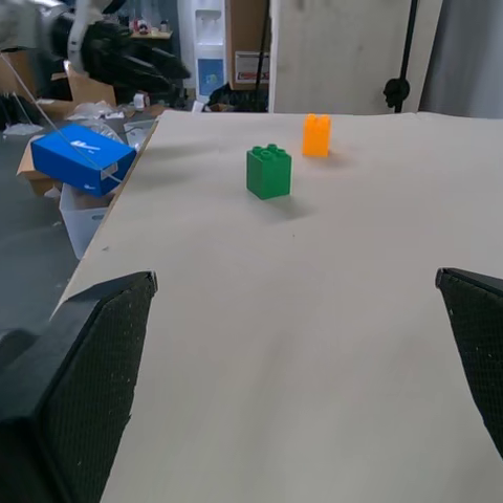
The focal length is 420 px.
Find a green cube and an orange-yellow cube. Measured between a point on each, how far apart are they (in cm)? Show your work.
Green cube: at (268, 165), depth ≈ 37.9 cm
Orange-yellow cube: at (318, 126), depth ≈ 47.8 cm
Difference across the image ≈ 8.5 cm
Depth difference = 47.8 − 37.9 = 9.9 cm
Total distance = √(difference across the image² + depth difference²) = √(8.5² + 9.9²) = 13.0 cm
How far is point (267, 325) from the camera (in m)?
0.25
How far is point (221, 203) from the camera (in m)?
0.39
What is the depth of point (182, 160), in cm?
47.6
